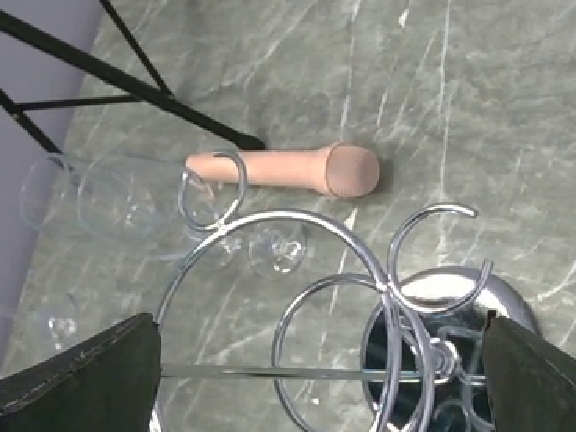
nearer the camera, the spot at (368, 221) or the spot at (72, 384) = spot at (72, 384)
the spot at (346, 190) vs the spot at (194, 306) closest = spot at (346, 190)
straight-line distance the spot at (135, 235) to the spot at (346, 190) (cm) = 31.1
